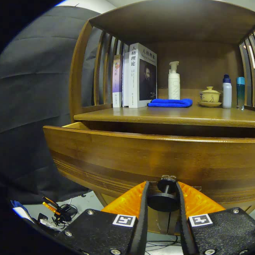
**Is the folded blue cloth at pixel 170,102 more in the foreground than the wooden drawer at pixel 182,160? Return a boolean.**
False

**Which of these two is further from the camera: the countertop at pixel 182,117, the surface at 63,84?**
The surface at 63,84.

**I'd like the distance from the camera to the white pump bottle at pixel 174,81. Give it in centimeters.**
40.5 cm.

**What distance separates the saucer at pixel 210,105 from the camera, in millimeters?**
347 mm.

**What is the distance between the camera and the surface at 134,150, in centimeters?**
12.7 cm.

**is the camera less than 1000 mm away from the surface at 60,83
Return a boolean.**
True

